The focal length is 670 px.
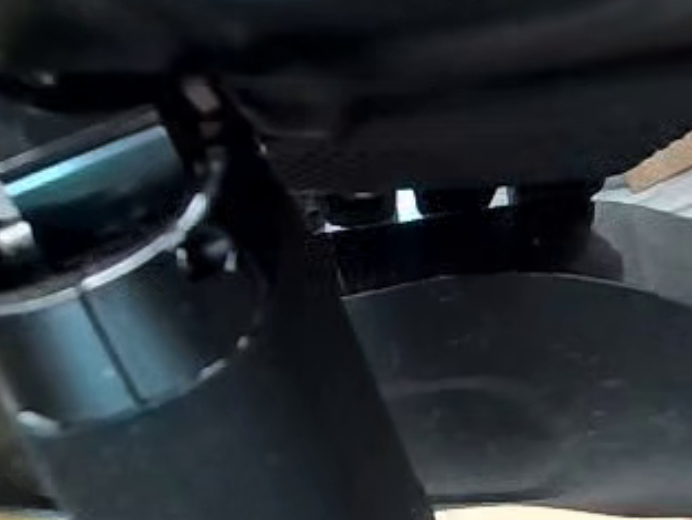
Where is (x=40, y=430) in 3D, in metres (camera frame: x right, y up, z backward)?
(-0.028, -0.015, -0.060)

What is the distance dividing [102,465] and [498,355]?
57mm

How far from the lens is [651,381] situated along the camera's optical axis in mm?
95

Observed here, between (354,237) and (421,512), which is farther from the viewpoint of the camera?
(354,237)

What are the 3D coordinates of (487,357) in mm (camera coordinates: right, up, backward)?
(21, -14, -95)

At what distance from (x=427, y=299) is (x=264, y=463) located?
38 mm

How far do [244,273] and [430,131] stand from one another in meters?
0.021

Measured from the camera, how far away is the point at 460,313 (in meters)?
0.091

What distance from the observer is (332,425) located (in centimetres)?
6.3

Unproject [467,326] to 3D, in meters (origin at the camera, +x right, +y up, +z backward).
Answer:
(0.017, -0.009, -0.093)

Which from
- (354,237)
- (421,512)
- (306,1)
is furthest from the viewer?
(354,237)

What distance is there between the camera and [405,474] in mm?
71

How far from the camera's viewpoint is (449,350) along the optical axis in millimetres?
95

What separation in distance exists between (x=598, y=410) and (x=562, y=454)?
25 mm

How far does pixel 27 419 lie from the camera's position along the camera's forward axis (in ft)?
0.198

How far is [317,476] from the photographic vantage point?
62 millimetres

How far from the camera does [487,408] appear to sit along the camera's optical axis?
10.1 centimetres

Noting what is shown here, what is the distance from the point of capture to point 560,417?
10.1 cm

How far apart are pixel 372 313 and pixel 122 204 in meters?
0.043

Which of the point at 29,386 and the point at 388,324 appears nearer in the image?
the point at 29,386

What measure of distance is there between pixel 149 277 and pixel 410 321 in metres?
0.046

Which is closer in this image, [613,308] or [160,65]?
[160,65]

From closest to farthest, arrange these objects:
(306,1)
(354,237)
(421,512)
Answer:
(306,1) → (421,512) → (354,237)
